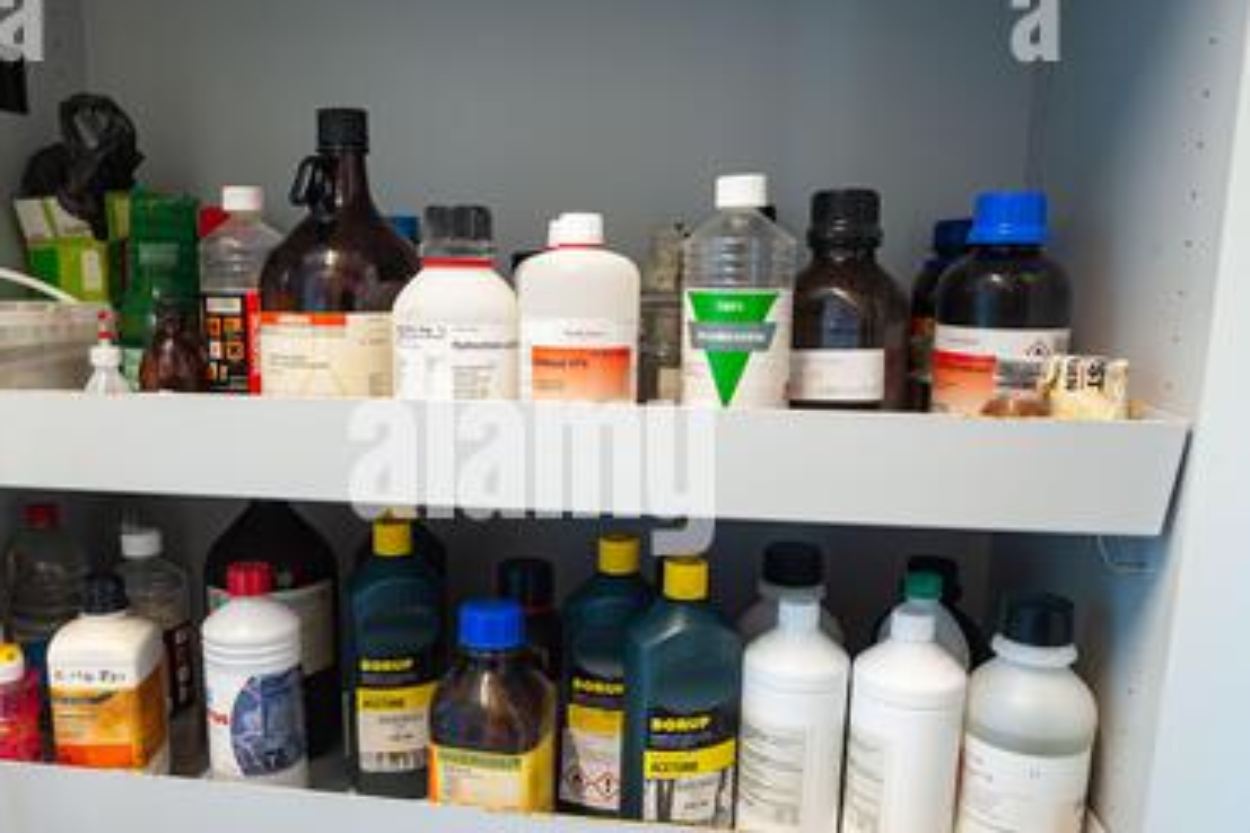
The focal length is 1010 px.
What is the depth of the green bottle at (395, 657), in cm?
84.3
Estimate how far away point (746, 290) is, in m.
0.67
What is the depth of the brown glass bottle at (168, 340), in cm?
82.8
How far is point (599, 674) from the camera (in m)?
0.81
